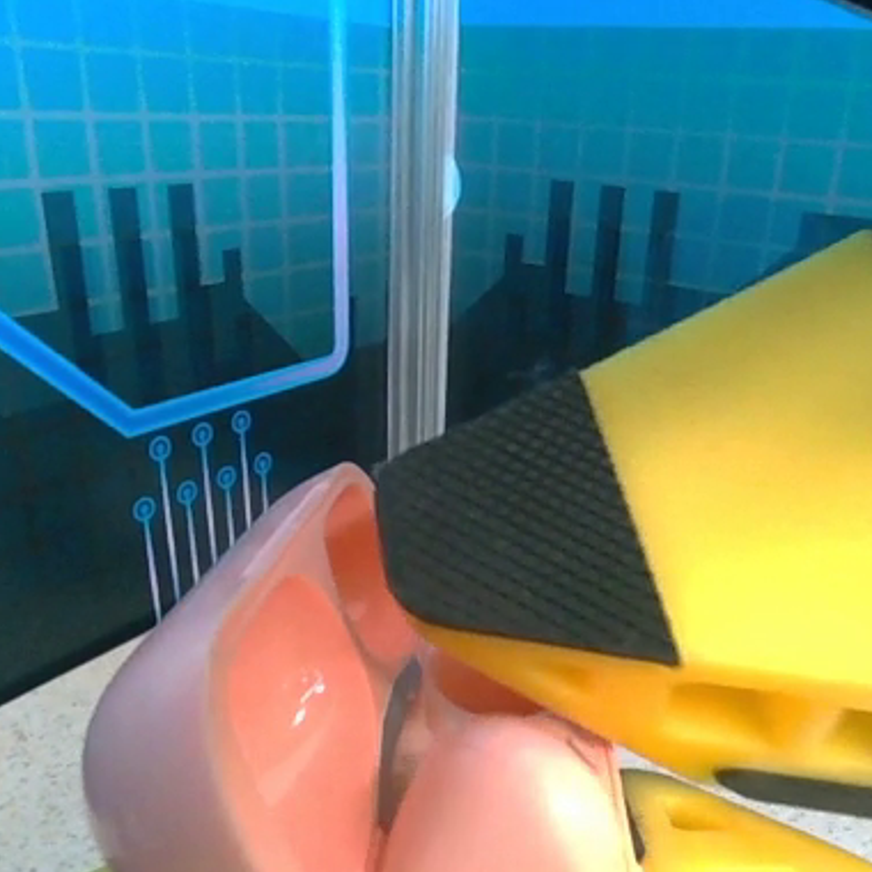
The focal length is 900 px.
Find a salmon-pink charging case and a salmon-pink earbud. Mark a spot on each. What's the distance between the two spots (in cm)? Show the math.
Salmon-pink charging case: at (299, 597), depth ≈ 6.9 cm
Salmon-pink earbud: at (503, 857), depth ≈ 5.8 cm
Offset across the image ≈ 2.2 cm
Depth offset = 6.9 − 5.8 = 1.1 cm
Total distance = √(offset across the image² + depth offset²) = √(2.2² + 1.1²) = 2.5 cm
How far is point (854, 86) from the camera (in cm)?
55.6
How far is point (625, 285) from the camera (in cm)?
68.2
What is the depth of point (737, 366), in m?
0.078
